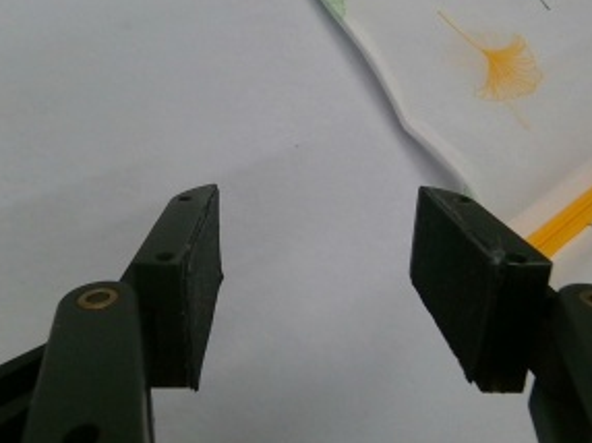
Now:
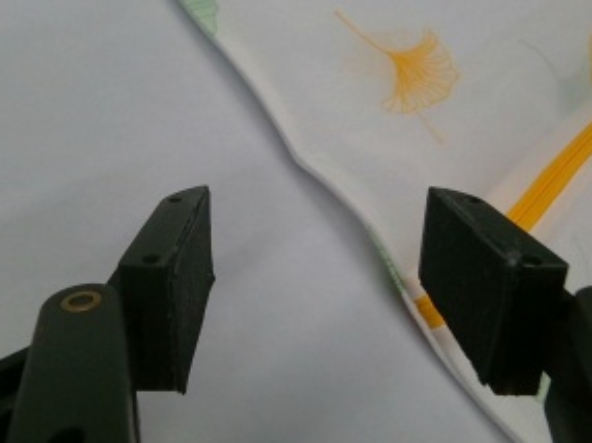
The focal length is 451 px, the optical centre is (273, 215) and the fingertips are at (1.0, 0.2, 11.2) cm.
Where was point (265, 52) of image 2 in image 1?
[382, 37]
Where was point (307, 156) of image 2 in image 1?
[415, 124]
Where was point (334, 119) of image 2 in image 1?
[436, 98]
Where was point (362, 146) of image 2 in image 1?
[459, 123]
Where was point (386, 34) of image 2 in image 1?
[481, 34]
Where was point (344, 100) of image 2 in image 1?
[445, 84]
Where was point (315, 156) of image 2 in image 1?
[421, 125]
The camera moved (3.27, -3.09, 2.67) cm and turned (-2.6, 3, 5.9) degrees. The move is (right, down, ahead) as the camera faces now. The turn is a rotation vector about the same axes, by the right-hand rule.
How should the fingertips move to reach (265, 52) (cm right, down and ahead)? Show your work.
In image 1: (382, 37)
Lens distortion: small
Without the rotation = (382, 37) rotated by (2.6, -3, -5.9) degrees = (339, 6)
Disparity in x = 339 - 265 = 74 px
Pixels from centre = 339 - 273 = 66 px
Depth = (focal length · move right - pixels from centre · move ahead) / disparity = (451 · 3.27 - 66 · 2.67) / 74 = (1474.77 - 176.22) / 74 = 1298.55 / 74 = 17.5 cm
Right of the camera = (x - centre x) · depth / focal length = (265 - 273) · 17.5 / 451 = -0.3 cm
Down from the camera = (y - centre y) · depth / focal length = (52 - 215) · 17.5 / 451 = -6.3 cm
Offset = (right, down, depth) - fingertips = (-0.3, -6.3, 17.5) - (1.0, 0.2, 11.2) = (-1.3, -6.5, 6.3) cm
If I closed now, would that point be between the fingertips? no
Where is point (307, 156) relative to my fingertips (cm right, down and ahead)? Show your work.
In image 1: (415, 124)
Lens distortion: small
Without the rotation = (415, 124) rotated by (2.6, -3, -5.9) degrees = (380, 91)
Disparity in x = 380 - 307 = 73 px
Pixels from centre = 380 - 273 = 107 px
Depth = (focal length · move right - pixels from centre · move ahead) / disparity = (451 · 3.27 - 107 · 2.67) / 73 = (1474.77 - 285.69) / 73 = 1189.08 / 73 = 16.3 cm
Right of the camera = (x - centre x) · depth / focal length = (307 - 273) · 16.3 / 451 = 1.2 cm
Down from the camera = (y - centre y) · depth / focal length = (156 - 215) · 16.3 / 451 = -2.1 cm
Offset = (right, down, depth) - fingertips = (1.2, -2.1, 16.3) - (1.0, 0.2, 11.2) = (0.2, -2.3, 5.1) cm
If I closed now, would that point be between the fingertips? no
